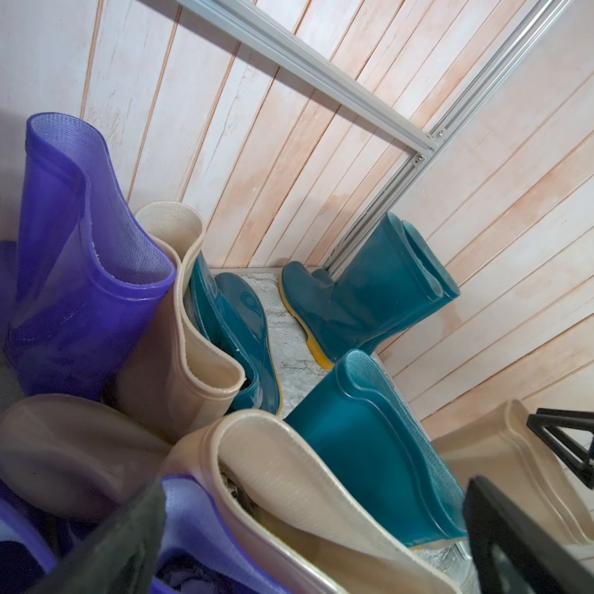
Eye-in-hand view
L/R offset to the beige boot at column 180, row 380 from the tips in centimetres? left 8.5 centimetres
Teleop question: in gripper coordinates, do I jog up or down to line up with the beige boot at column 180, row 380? down
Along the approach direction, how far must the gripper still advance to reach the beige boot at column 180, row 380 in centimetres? ~10.5 centimetres
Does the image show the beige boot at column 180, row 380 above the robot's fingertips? yes
